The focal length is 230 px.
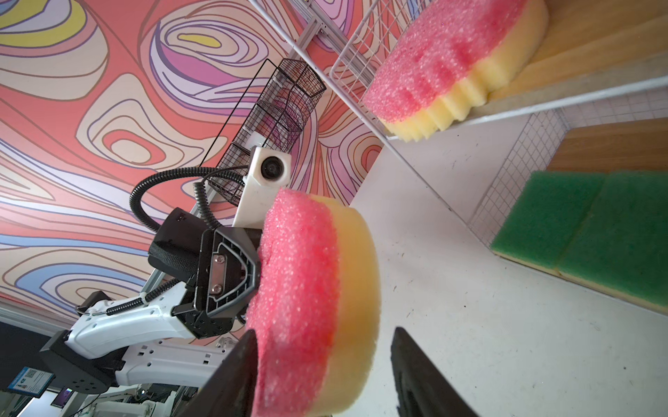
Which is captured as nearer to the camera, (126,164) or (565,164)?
(565,164)

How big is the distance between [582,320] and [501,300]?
0.07 meters

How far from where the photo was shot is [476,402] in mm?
266

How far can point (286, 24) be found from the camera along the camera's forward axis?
0.67 m

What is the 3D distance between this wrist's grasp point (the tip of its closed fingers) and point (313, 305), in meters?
0.02

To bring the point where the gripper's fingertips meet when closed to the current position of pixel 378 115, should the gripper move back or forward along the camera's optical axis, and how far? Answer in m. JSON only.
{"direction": "forward", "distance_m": 0.088}

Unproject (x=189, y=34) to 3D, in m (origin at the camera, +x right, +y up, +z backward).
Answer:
(-0.339, 0.413, -0.594)

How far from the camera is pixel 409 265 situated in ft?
1.45

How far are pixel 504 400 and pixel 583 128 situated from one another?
13.20 inches

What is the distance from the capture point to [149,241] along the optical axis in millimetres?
625

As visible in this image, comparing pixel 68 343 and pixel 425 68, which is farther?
pixel 68 343

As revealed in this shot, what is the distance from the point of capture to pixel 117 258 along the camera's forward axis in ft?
1.99

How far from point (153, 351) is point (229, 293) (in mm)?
352

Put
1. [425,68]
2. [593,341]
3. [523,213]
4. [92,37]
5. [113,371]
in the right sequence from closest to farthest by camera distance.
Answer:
[425,68] → [593,341] → [523,213] → [113,371] → [92,37]

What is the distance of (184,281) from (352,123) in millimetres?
666

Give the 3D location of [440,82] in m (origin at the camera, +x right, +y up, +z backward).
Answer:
(0.066, 0.066, -0.131)

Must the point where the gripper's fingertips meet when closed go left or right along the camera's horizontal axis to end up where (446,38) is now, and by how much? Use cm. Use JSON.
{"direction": "right", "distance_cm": 6.7}

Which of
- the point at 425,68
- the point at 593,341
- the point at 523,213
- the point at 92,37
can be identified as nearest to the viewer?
the point at 425,68

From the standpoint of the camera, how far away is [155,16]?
0.56 m

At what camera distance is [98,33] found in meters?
0.53

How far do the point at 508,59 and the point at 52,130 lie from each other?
80.7cm

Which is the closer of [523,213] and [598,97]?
[598,97]

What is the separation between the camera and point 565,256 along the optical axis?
243 millimetres

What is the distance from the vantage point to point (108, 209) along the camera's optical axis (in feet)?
1.91

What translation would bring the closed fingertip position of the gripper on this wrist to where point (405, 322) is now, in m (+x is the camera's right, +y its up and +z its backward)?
(0.137, -0.127, -0.293)

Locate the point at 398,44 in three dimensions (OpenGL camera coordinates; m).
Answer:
(0.064, 0.129, -0.197)

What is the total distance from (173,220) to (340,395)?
9.43 inches
